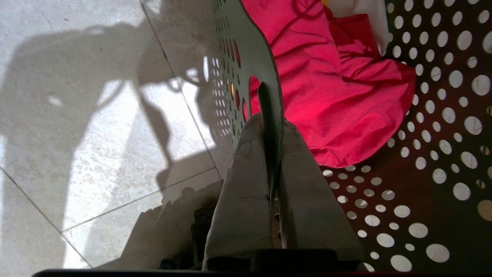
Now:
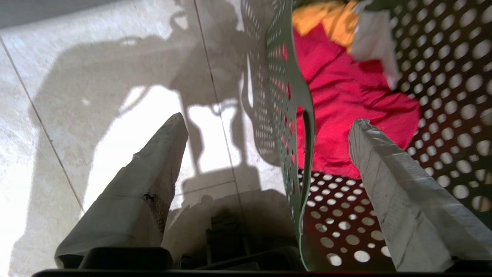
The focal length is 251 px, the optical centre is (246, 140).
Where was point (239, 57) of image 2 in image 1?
[192, 25]
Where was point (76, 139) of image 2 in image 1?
[22, 150]
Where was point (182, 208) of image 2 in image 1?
[163, 205]
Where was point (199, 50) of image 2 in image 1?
[142, 23]
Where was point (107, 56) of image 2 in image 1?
[30, 48]
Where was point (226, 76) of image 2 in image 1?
[181, 50]
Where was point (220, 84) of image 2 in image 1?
[176, 60]
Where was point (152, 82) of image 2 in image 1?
[95, 72]
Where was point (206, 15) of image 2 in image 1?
out of view
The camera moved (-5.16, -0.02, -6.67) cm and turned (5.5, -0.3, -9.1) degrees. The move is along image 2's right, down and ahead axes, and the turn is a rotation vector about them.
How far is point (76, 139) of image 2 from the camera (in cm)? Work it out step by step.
Match in image 1: (22, 150)
Lens distortion: small
Without the rotation = (22, 150) rotated by (-5.5, 0.3, 9.1) degrees = (23, 139)
Disparity in x = 23 - 76 = -53 px
Pixels from centre = 23 - 246 = -223 px
Depth = (focal length * move right - pixels from centre * move ahead) / disparity = (251 * (-5.16) - (-223) * (-6.67)) / (-53) = (-1295.16 - 1487.41) / (-53) = -2782.57 / (-53) = 52.5 cm
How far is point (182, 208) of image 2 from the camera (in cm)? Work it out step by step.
Match in image 1: (163, 205)
Lens distortion: small
Without the rotation = (163, 205) rotated by (-5.5, 0.3, 9.1) degrees = (151, 217)
Disparity in x = 151 - 182 = -31 px
Pixels from centre = 151 - 246 = -95 px
Depth = (focal length * move right - pixels from centre * move ahead) / disparity = (251 * (-5.16) - (-95) * (-6.67)) / (-31) = (-1295.16 - 633.65) / (-31) = -1928.81 / (-31) = 62.2 cm
